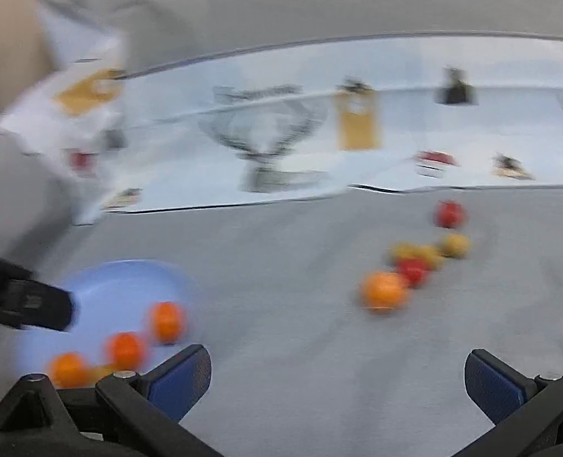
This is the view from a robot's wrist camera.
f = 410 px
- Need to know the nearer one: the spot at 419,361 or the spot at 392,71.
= spot at 419,361
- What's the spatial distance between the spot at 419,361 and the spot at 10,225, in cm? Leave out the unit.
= 47.3
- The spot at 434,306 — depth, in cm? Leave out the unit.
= 36.3
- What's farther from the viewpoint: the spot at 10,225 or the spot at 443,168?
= spot at 443,168
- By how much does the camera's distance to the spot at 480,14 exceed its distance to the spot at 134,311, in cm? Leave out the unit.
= 15.2
